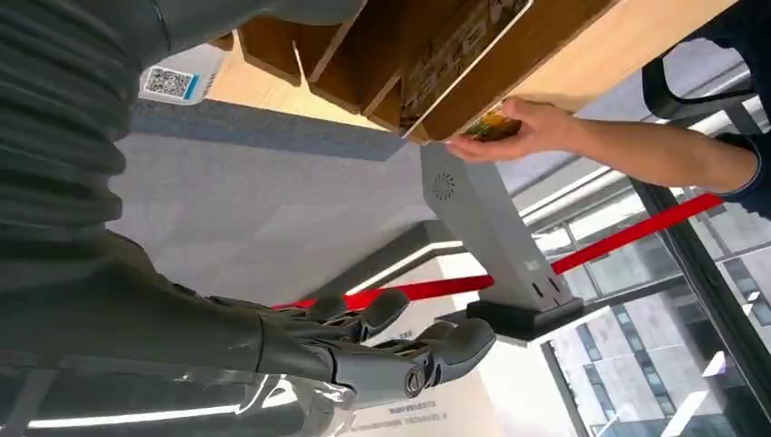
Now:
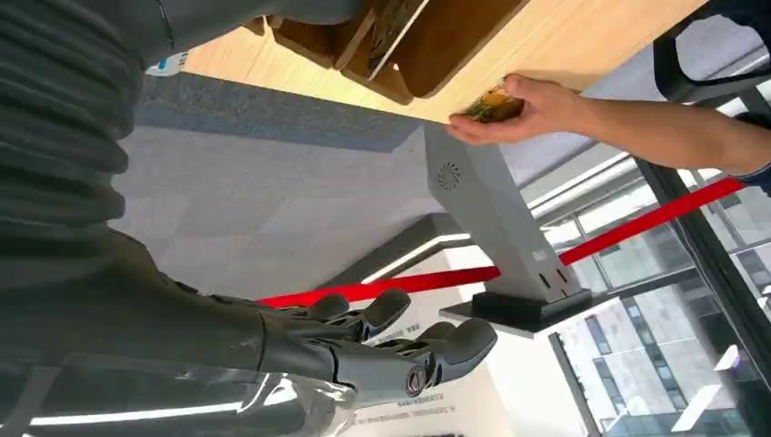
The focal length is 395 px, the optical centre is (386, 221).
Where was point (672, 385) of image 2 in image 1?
[660, 391]
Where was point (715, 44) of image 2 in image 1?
[702, 57]
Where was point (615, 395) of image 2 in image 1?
[605, 401]
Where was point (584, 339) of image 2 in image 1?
[574, 345]
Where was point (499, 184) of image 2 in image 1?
[494, 196]
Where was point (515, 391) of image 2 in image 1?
[507, 397]
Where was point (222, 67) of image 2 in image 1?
[239, 94]
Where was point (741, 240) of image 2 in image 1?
[727, 249]
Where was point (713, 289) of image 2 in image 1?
[700, 297]
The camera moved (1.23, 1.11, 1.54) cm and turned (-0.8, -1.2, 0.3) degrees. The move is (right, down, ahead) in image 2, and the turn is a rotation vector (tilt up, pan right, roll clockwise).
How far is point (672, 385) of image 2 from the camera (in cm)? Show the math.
In image 1: (660, 391)
Lens distortion: small
Corrected for the turn = (660, 391) rotated by (0.8, 1.2, -0.3) degrees = (672, 386)
Parallax in y = 386 − 385 = 1 px, too small to triangulate
Depth by eye ≈ 341.3 cm
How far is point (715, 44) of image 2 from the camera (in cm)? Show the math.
In image 1: (702, 57)
Lens distortion: small
Corrected for the turn = (702, 57) rotated by (0.8, 1.2, -0.3) degrees = (717, 46)
Parallax in x = 717 − 715 = 2 px, too small to triangulate
Depth by eye ≈ 209.6 cm
